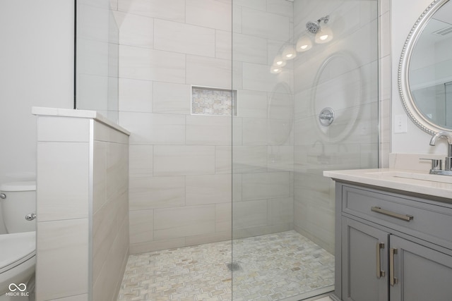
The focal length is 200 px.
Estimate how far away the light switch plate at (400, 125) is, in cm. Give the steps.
Opposite edges: (400, 114), (400, 133)
Real size ≈ 13.8 cm
Apparent size = 133 − 114 = 19 px
Depth = focal length × real size / apparent size = 200 × 13.8 / 19 = 145.3 cm
